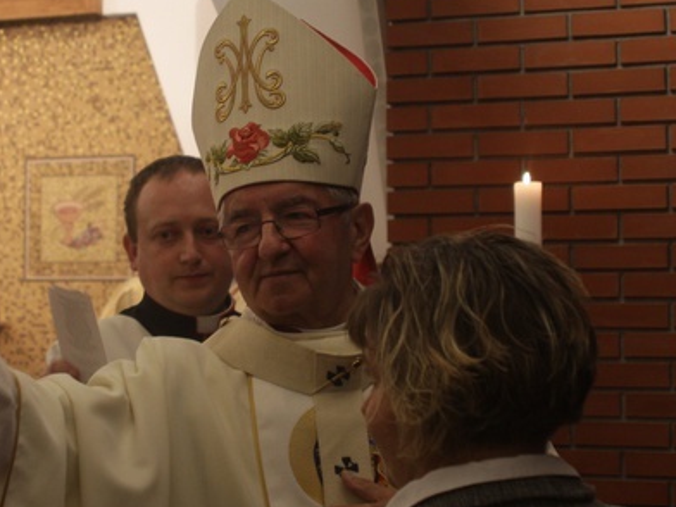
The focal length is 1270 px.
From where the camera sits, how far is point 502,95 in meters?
4.36

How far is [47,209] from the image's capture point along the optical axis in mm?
7858

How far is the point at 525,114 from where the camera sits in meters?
4.35

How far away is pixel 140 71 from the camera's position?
771 centimetres

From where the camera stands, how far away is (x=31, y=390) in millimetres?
1850

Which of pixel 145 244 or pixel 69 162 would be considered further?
pixel 69 162

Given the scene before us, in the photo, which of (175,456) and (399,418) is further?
(175,456)

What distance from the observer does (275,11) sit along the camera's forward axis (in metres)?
2.28

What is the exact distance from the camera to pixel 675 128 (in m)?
4.25

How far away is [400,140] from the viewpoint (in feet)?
14.5

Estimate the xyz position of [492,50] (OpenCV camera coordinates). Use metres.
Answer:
(0.53, -0.70, 4.38)

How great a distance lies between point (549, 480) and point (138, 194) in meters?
1.73

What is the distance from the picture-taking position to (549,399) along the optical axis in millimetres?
1212

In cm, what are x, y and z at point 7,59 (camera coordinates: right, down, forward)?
(-210, -123, 799)

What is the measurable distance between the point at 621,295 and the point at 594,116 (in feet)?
2.00

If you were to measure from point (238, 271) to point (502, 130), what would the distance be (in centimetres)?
248

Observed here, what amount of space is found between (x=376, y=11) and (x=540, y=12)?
62cm

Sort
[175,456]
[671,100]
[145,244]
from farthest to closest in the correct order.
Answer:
1. [671,100]
2. [145,244]
3. [175,456]

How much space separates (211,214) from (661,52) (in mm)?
2141

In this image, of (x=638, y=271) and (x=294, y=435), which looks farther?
(x=638, y=271)

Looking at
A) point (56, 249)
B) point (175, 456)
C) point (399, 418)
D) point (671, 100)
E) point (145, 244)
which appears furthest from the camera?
point (56, 249)

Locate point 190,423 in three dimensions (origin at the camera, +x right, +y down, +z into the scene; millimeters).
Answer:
(-233, 268, 2005)

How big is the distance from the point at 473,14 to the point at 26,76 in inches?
169
